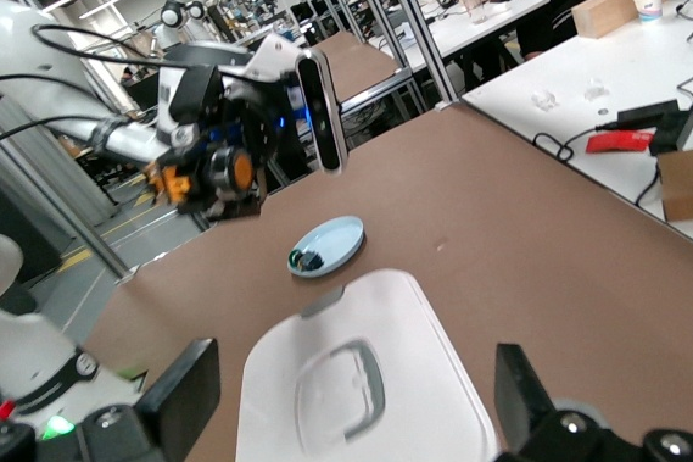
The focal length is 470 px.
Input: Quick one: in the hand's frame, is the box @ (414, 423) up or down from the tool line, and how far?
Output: 17.1cm down
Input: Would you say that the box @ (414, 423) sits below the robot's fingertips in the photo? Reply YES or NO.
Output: YES
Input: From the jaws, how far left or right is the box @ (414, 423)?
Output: 3.1cm right
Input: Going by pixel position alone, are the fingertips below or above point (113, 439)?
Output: above
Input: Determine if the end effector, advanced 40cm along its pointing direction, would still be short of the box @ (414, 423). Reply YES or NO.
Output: NO
